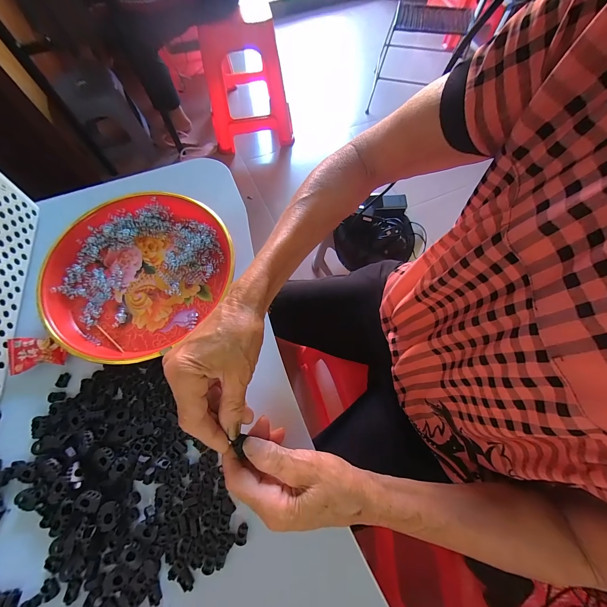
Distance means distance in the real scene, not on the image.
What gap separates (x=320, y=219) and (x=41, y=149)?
5.278 ft

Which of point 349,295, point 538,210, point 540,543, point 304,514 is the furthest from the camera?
point 349,295

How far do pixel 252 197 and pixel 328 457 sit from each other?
1.32 meters

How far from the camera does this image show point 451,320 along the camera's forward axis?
276 millimetres

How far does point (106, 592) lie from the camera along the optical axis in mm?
228

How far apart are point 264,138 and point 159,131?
60.7cm

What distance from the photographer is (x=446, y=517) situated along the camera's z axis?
0.752 feet

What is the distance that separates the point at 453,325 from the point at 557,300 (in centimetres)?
9.6

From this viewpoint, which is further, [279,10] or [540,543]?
[279,10]

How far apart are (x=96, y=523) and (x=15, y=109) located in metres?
1.60

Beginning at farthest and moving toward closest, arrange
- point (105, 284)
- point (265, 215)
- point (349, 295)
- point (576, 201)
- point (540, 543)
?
1. point (265, 215)
2. point (349, 295)
3. point (105, 284)
4. point (540, 543)
5. point (576, 201)

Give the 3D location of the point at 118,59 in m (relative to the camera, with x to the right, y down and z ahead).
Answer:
(-0.879, -1.157, 1.275)

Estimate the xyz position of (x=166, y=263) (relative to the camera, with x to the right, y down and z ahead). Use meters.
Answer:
(-0.175, -0.051, 0.344)

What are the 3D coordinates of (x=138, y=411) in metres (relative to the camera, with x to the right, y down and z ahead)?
(-0.172, 0.113, 0.282)

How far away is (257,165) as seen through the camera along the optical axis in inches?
60.79

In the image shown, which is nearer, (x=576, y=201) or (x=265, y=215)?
(x=576, y=201)

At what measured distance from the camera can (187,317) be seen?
0.32 metres

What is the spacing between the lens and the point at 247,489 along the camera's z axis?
0.690 ft

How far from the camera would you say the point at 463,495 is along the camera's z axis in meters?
0.25

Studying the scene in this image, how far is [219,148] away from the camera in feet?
4.85

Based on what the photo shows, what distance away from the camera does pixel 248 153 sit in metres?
1.47

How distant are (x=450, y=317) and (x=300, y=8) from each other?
260.7cm

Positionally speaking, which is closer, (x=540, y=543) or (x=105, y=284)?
(x=540, y=543)
